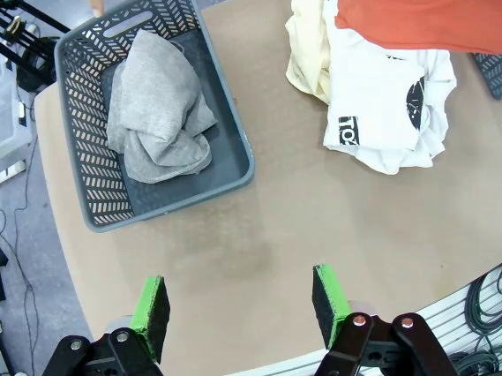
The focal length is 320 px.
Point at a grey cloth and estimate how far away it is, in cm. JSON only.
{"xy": [161, 115], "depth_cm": 38.5}
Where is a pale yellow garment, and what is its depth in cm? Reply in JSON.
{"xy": [310, 59], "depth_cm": 41.9}
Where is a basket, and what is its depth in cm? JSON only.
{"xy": [114, 200], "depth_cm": 45.3}
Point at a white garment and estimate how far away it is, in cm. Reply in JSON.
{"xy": [384, 124], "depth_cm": 37.3}
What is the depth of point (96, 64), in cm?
49.6
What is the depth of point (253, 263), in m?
0.46
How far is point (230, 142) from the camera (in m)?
0.47
